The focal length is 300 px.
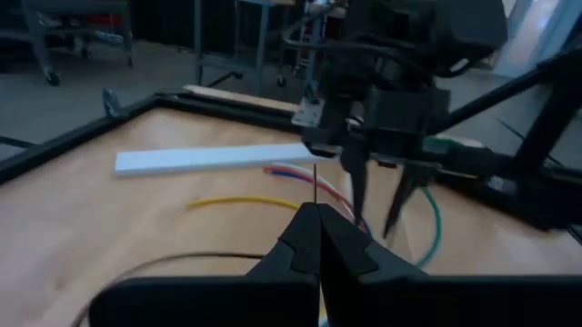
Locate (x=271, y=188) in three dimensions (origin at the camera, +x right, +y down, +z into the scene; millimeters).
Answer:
(-30, 31, 401)

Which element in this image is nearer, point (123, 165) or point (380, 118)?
point (380, 118)

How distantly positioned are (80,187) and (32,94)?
287.5cm

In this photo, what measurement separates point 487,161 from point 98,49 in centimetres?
495.5

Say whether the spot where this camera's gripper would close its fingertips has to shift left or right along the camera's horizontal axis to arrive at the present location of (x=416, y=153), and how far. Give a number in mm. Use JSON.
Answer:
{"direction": "right", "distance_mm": 110}

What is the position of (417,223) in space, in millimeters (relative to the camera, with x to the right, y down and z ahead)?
(161, 75, 378)

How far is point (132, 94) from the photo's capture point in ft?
8.96

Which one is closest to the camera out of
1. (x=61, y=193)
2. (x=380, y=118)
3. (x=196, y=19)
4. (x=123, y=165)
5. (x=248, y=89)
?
(x=380, y=118)

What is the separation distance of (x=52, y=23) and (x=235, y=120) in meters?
3.65

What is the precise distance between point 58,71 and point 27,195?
3563mm

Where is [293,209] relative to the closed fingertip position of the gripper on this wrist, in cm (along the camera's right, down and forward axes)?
(-1.0, 3.5, 25.8)

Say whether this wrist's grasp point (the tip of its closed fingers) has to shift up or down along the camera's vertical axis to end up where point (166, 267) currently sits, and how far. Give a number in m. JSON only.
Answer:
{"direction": "down", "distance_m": 0.073}

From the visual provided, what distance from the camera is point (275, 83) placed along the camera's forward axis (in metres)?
3.55

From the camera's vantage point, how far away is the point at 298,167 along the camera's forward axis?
1.514 ft

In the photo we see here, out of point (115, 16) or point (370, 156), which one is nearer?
point (370, 156)

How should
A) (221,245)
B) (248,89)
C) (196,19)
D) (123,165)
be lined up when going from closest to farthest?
(221,245) < (123,165) < (196,19) < (248,89)

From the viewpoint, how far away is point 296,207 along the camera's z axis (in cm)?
37.2

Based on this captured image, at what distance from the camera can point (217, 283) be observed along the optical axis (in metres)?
0.04

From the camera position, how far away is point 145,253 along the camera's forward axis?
0.906 ft

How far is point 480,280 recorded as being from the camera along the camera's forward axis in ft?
0.12

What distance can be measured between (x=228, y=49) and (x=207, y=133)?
3281 mm

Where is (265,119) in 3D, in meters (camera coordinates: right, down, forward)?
(-0.055, -0.091, 0.577)

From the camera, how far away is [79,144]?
0.42m

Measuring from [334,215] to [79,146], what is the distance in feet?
1.52

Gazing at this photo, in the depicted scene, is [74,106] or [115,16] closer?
[74,106]

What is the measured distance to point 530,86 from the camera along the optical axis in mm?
468

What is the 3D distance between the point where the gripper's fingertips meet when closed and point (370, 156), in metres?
0.22
